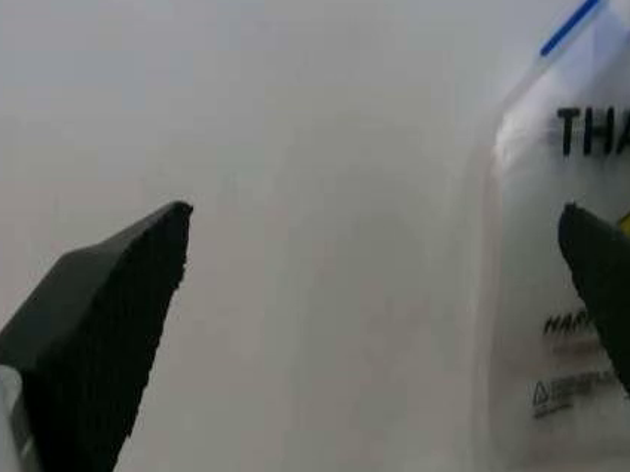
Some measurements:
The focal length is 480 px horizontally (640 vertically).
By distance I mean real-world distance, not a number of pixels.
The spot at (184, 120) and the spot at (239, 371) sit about 0.205 meters from each other.
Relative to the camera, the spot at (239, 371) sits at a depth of 0.522 meters.
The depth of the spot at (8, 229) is 0.506 meters.
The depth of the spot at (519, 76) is 0.424 meters.
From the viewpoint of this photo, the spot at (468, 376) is 0.497 meters away.
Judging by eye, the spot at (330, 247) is 0.479 meters from the camera.
